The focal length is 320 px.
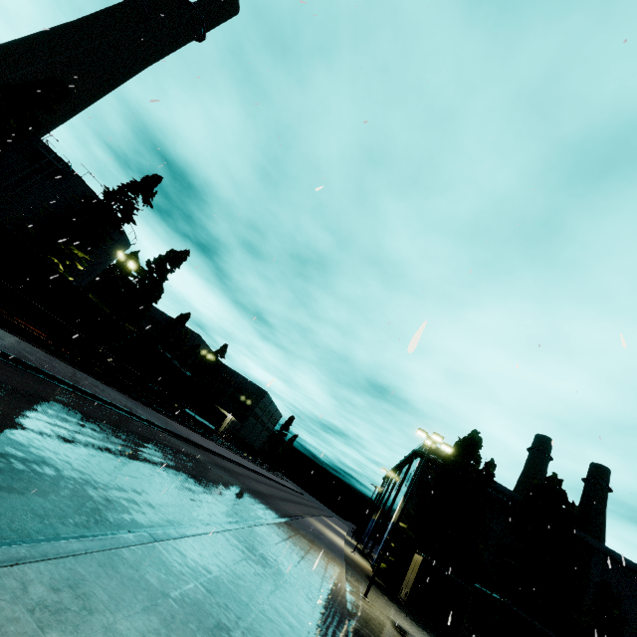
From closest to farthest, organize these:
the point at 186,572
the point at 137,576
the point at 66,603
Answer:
1. the point at 66,603
2. the point at 137,576
3. the point at 186,572

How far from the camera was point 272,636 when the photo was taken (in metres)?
6.69

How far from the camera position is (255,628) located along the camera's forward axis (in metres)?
6.53

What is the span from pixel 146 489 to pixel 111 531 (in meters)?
4.49

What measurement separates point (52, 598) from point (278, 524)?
1860 cm

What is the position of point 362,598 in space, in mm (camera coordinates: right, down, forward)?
(2421, 15312, 17406)

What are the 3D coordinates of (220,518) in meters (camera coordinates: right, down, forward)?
(-4.17, 8.50, 13.56)

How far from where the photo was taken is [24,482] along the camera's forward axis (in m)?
6.36

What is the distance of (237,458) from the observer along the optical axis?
5025cm

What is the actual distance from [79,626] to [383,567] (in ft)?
125

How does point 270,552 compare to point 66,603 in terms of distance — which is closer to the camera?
point 66,603

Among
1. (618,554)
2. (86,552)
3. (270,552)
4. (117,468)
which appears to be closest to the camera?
(86,552)

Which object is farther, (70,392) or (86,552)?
(70,392)

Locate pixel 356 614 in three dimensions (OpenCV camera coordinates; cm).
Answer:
(166, 1286, 1384)

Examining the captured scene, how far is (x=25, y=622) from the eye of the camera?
3434 millimetres

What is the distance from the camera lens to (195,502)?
1324 cm

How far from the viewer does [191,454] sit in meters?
24.5

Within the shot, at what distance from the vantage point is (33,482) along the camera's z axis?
6574mm

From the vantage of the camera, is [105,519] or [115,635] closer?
[115,635]

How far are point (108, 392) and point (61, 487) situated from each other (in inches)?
722

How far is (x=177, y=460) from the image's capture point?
61.5 ft

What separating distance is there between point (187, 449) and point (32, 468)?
20.2 meters

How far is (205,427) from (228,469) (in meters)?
15.9
